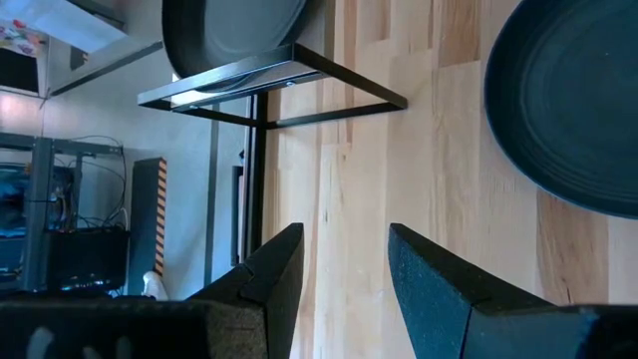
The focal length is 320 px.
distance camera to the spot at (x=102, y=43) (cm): 304
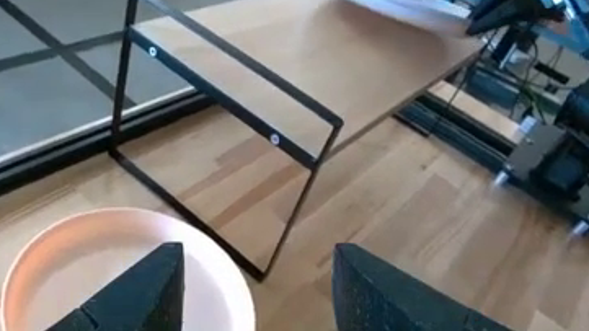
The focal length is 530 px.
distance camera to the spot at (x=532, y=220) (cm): 70
